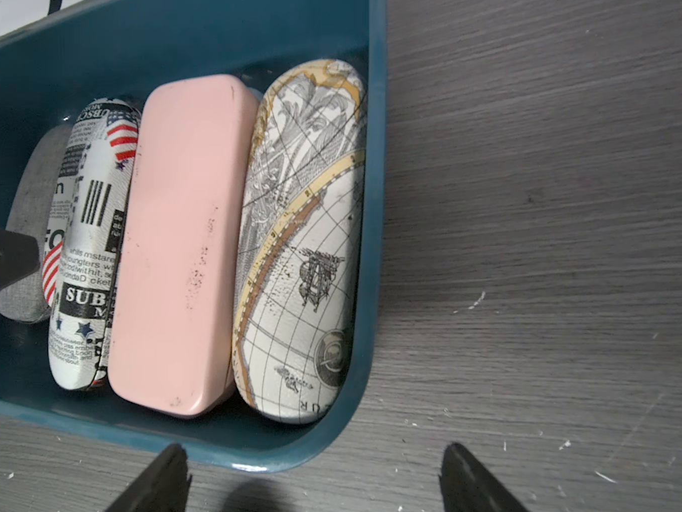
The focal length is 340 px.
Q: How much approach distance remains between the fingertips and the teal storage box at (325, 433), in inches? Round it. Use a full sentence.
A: Along where the gripper points, the separation between its tips and the teal storage box at (325, 433) is 1 in.
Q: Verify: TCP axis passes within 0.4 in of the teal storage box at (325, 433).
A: no
